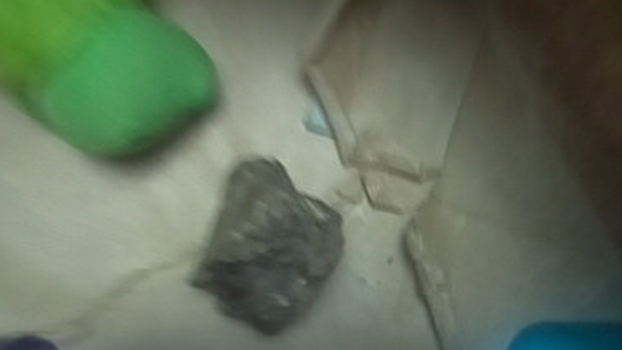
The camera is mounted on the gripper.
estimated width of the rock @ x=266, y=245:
3 cm
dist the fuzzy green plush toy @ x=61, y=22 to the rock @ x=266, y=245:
7 cm
